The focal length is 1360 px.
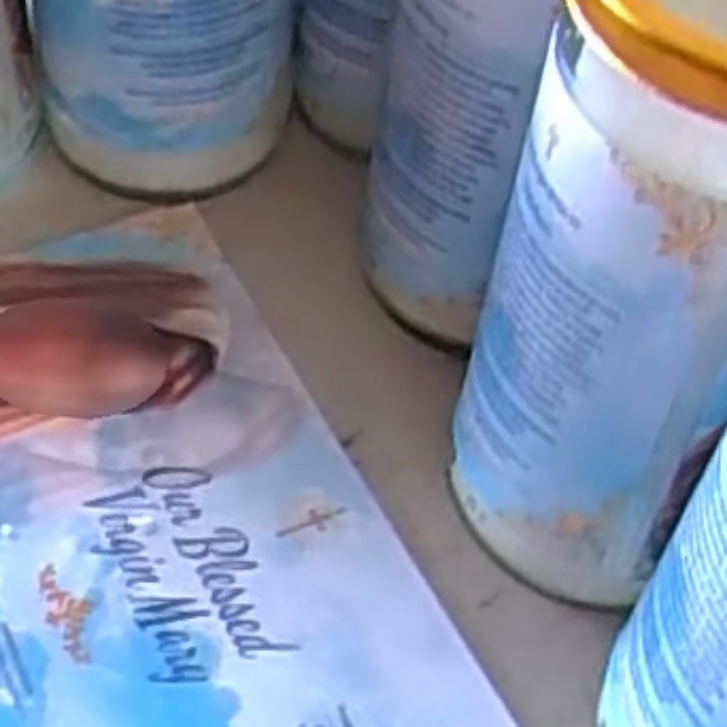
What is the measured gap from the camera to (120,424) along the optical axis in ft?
1.046

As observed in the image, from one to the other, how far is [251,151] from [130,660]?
0.482 ft

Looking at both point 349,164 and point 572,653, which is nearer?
point 572,653

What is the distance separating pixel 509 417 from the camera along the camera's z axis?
0.271 meters

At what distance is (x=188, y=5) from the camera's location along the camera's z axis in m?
0.317

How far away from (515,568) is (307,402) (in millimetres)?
66

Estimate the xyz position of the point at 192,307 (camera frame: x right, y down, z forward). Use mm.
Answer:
(-44, -14, 345)

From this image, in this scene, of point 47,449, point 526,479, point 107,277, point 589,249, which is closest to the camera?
point 589,249

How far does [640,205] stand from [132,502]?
5.59 inches

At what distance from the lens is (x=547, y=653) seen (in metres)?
0.296

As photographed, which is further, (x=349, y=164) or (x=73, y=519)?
(x=349, y=164)

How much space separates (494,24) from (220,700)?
5.73 inches

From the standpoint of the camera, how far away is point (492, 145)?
0.941 ft

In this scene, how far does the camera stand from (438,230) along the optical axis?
31.3 cm

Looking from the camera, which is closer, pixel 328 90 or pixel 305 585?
pixel 305 585

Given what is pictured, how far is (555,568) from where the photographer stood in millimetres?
291

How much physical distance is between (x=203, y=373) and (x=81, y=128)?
0.076 metres

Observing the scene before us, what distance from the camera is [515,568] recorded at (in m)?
0.299

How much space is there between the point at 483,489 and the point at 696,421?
5.8 cm

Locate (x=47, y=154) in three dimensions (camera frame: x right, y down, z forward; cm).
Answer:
(-8.7, -5.8, 37.0)

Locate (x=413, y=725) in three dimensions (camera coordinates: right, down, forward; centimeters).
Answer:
(1.0, 7.3, 27.6)

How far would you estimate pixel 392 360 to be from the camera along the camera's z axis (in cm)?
34.7

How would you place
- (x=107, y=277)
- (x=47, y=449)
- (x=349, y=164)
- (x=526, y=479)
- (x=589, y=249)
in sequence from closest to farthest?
1. (x=589, y=249)
2. (x=526, y=479)
3. (x=47, y=449)
4. (x=107, y=277)
5. (x=349, y=164)
